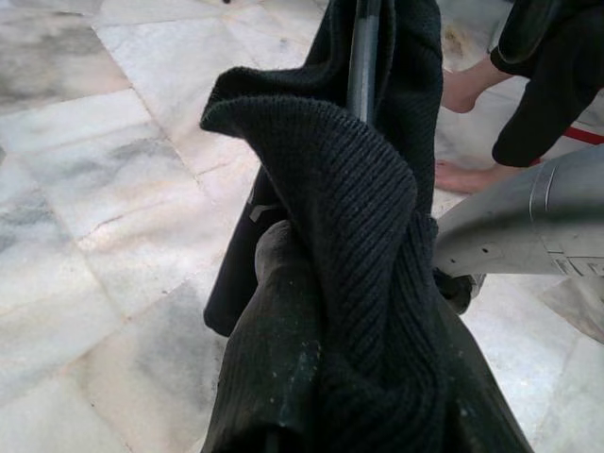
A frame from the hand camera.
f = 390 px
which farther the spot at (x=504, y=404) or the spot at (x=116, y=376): spot at (x=116, y=376)
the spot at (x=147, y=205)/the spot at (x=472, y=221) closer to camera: spot at (x=472, y=221)
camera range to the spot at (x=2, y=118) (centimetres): 88.4
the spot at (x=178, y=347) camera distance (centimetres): 73.5
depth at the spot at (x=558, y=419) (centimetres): 78.8
